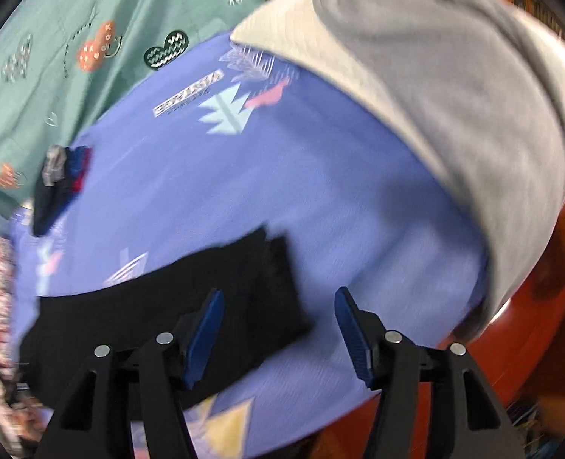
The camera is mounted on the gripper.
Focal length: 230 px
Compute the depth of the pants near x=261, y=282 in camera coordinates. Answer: 18.6 centimeters
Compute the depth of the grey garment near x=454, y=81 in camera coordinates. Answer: 11.0 centimeters
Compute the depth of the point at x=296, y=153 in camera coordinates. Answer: 26.1 centimeters
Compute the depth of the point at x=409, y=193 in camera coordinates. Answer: 18.2 centimeters
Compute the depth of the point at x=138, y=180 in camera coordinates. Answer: 34.0 centimeters
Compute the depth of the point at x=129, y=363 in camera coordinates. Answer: 6.0 centimeters
